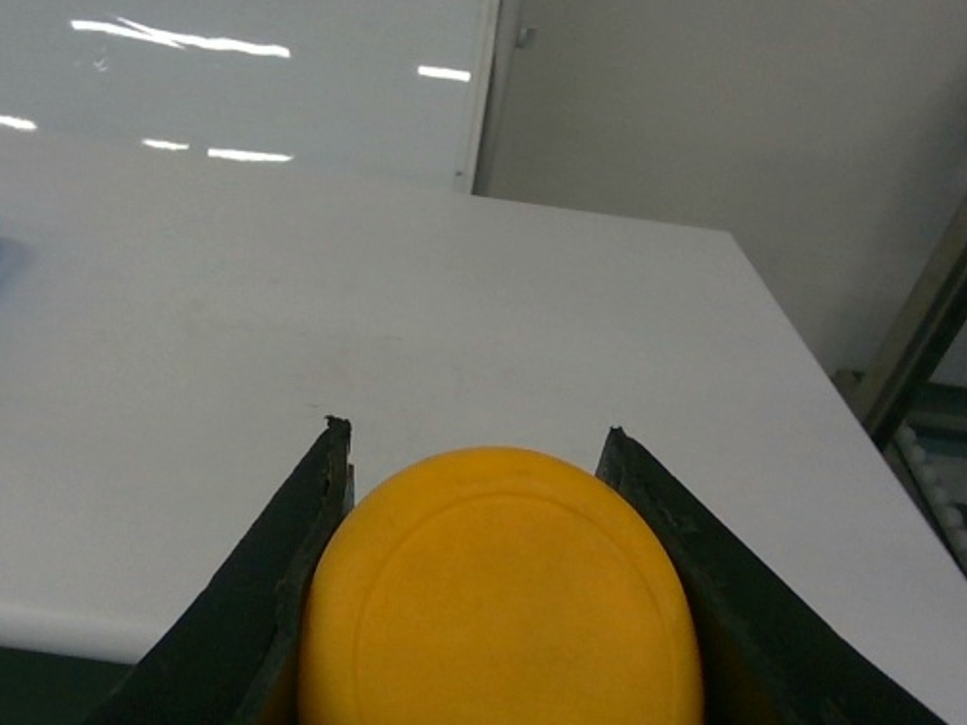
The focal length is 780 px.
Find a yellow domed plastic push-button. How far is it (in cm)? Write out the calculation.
Position in the image: (493, 590)
Edge pixels: (311, 586), (680, 586)
Span in the image = 680 − 311 = 369 px
Actual span ≈ 3.5 cm
Distance from the camera = focal length × actual span ÷ span in the image = 780 × 3.5 ÷ 369 = 7.4 cm
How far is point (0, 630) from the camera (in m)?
0.321
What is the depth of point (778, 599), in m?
0.070
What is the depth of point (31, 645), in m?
0.321
